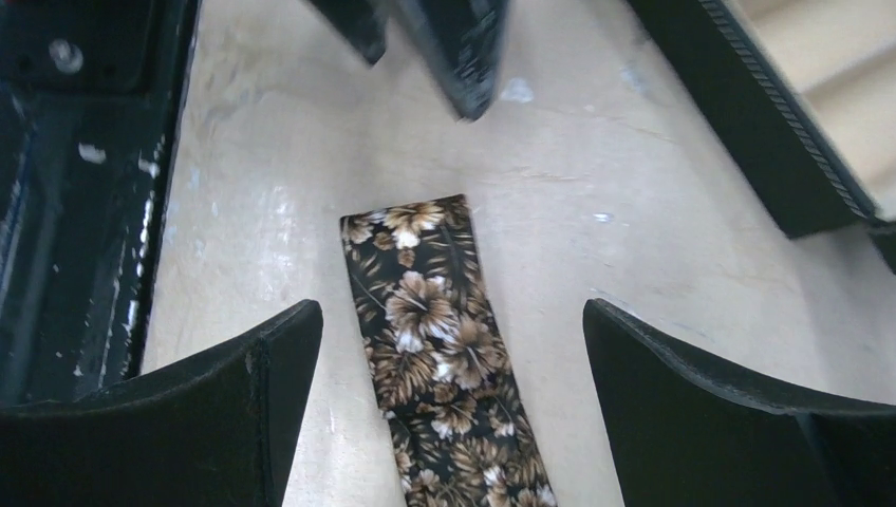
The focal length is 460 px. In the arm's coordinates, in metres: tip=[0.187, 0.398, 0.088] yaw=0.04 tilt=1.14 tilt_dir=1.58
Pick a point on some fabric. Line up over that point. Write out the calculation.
Fabric: at (468, 458)
Where the gripper would land: (447, 319)
Offset right in the image ≈ 0.011 m
Offset up in the image ≈ -0.056 m
Image right, in the arm's axes = (cos(yaw), sin(yaw)) = (cos(0.04), sin(0.04)) = (0.999, 0.040)
Image up, in the arm's axes = (-sin(yaw), cos(yaw)) = (-0.040, 0.999)
Move = offset right * image right + offset up * image up = 0.011 * (0.999, 0.040) + (-0.056) * (-0.040, 0.999) = (0.013, -0.056) m
New position = tip + move = (0.187, 0.398) + (0.013, -0.056) = (0.200, 0.342) m
Length of the move = sqrt(0.013^2 + (-0.056)^2) = 0.057 m
Lined up already (within 0.02 m)? 0.057 >= 0.02, so no
